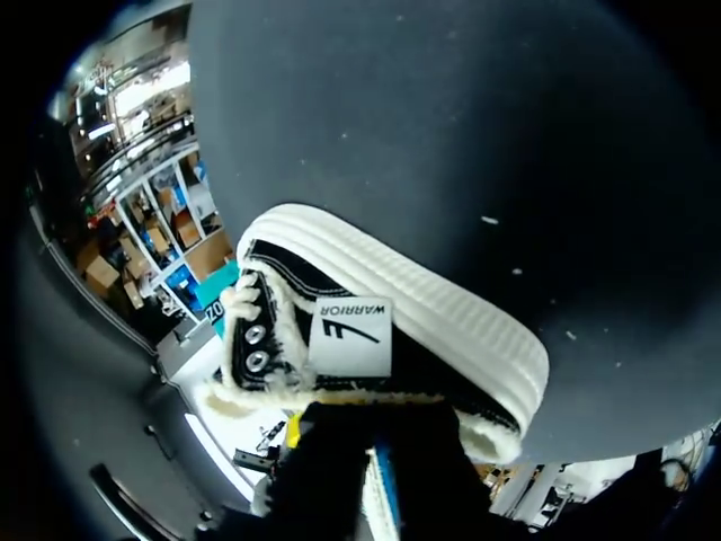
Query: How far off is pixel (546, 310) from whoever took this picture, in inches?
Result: 3.1 inches
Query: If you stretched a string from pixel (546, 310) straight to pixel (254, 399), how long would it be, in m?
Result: 0.126 meters
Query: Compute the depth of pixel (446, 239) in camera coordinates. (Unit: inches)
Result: 3.8 inches
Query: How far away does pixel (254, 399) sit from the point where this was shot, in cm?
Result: 8.0 centimeters
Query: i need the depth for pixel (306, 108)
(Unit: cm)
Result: 9.5 centimeters
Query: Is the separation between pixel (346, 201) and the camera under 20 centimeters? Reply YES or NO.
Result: YES
